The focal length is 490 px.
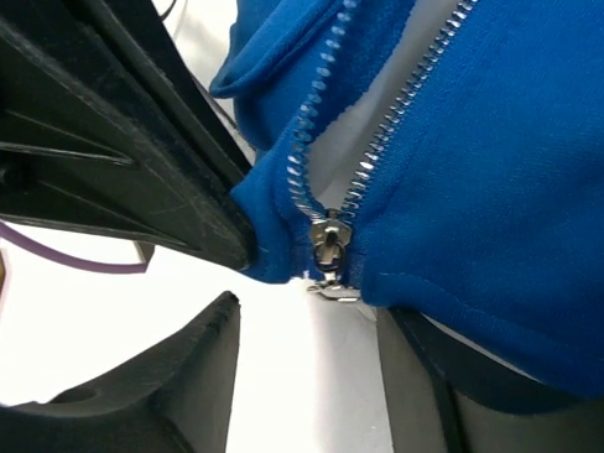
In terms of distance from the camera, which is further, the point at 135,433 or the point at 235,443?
the point at 235,443

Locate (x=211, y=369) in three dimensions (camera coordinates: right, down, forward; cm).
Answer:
(-1.9, 3.0, 10.2)

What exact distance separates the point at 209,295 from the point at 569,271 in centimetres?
19.9

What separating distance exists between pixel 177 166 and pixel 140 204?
2.0 centimetres

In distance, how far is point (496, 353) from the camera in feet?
0.392

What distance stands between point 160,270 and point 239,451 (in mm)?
134

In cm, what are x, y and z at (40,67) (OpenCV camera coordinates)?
(-6.1, -3.7, 11.4)

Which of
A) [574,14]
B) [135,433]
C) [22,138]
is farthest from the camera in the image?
[22,138]

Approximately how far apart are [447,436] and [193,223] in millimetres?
86

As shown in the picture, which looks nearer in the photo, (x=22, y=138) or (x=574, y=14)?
(x=574, y=14)

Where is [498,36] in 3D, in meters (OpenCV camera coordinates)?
(0.047, -0.046, 0.115)

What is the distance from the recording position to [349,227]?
0.129m

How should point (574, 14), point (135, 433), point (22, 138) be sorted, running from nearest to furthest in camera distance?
point (135, 433) → point (574, 14) → point (22, 138)

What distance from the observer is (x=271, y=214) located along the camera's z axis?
0.129 metres

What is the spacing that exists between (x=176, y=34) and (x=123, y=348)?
23.4cm

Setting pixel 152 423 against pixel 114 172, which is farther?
pixel 114 172

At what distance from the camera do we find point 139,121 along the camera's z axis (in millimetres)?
121

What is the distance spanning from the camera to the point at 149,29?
0.128m

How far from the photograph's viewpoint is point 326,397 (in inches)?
7.68

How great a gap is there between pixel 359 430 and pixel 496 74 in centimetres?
13.2

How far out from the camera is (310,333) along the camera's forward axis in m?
0.206

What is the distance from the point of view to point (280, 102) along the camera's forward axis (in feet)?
0.494

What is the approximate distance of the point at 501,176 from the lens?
11.4cm
